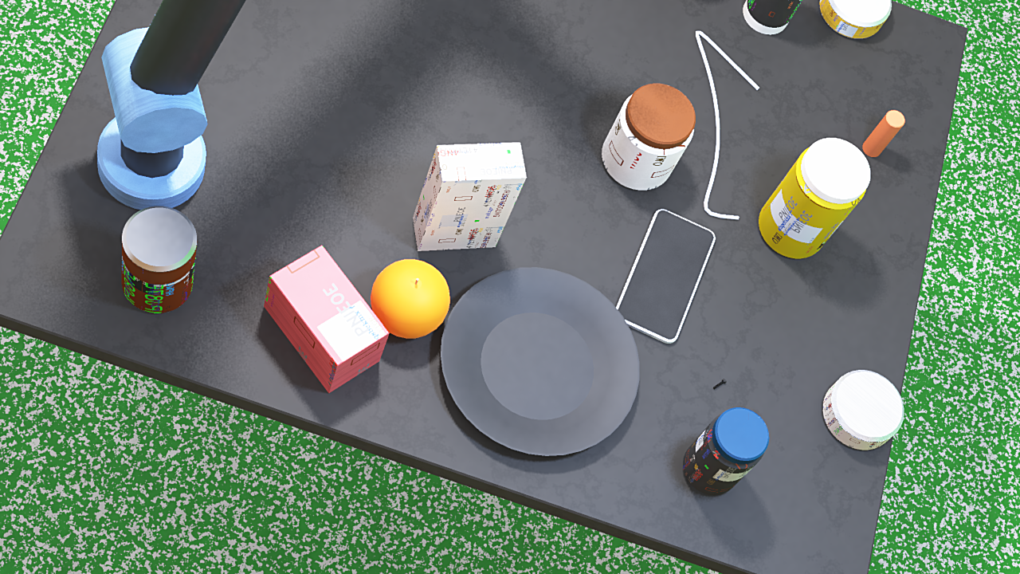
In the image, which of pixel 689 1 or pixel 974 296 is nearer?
pixel 689 1

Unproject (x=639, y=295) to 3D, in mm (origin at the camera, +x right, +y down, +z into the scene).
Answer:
(145, 9, 1916)

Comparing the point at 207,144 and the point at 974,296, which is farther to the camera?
the point at 974,296

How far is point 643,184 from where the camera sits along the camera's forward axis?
1.966 meters

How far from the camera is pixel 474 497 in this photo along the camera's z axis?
261.4 centimetres

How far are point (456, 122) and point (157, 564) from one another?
89.3 centimetres

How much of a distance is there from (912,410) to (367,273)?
4.231ft

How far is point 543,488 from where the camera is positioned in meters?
1.803

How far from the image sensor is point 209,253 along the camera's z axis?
183.8 centimetres

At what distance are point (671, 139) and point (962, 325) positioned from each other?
1216 millimetres

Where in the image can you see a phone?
(665,276)

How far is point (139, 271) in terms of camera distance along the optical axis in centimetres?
171.1

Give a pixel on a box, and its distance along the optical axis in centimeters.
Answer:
[468,195], 178.6 centimeters

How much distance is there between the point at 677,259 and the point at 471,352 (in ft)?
0.899

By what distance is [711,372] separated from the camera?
1.903 meters

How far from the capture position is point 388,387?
1816mm

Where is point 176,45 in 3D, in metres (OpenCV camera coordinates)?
(-0.316, -0.228, 1.618)

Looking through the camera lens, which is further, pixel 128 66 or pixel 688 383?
pixel 688 383

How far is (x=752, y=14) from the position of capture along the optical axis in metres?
2.104
